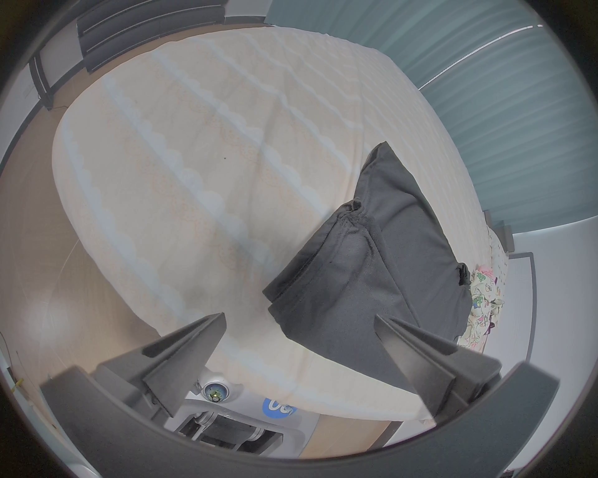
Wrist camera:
1. Estimate the distance that separates pixel (292,219) and pixel (245,127). (in centimetres) Tell me briefly.
Best guess: 11.0 cm.
2. What's the range from the camera to pixel (209,117) (centimetres)? Tell me briefly.
Maybe 12.9 cm.
3. From the viewpoint of this shot, is pixel (186,114) under 23 cm away? Yes or no?
Yes.
4. I need to know which of pixel (245,127) and pixel (381,357) is farther from the camera. Tell me briefly.
Pixel (381,357) is the more distant one.
5. Looking at this photo, what's the depth of pixel (292,219) (centimetres)? Tell me briefly.
Close to 15.2 cm.
